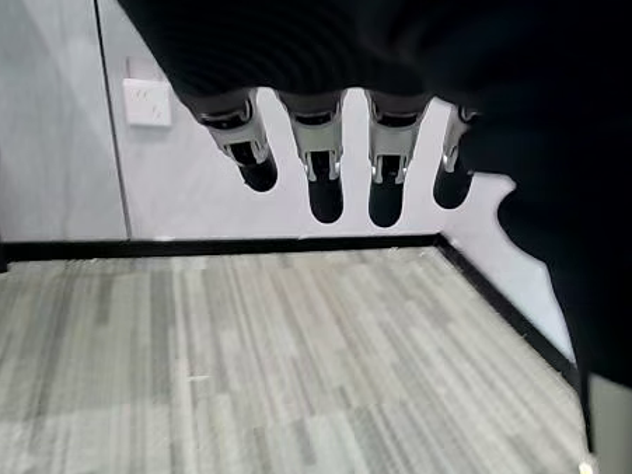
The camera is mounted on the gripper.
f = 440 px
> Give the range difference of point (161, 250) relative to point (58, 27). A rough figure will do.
around 9 inches
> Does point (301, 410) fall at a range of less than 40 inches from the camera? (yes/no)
yes
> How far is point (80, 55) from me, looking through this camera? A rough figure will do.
around 33 inches
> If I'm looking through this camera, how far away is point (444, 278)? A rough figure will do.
around 47 inches
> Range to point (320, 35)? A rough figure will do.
around 3 inches
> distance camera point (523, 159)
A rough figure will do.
around 2 inches
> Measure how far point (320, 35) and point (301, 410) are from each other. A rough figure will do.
around 29 inches
